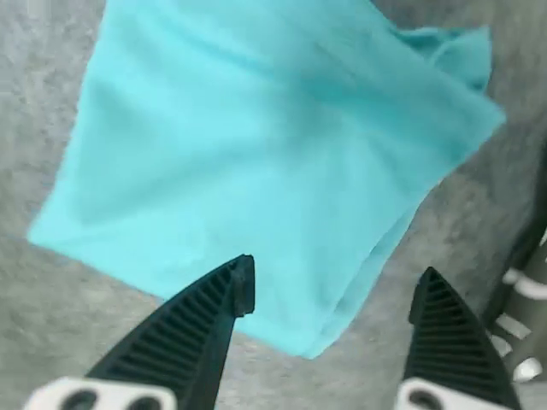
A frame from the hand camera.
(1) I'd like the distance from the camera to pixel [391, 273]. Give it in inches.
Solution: 7.8 in
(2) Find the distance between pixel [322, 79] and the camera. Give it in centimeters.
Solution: 16.9 cm
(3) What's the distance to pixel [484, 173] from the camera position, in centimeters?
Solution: 17.8 cm
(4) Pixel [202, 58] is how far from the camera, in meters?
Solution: 0.168 m
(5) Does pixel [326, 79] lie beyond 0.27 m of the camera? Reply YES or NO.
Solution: NO
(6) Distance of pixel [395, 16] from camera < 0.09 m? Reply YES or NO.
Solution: NO
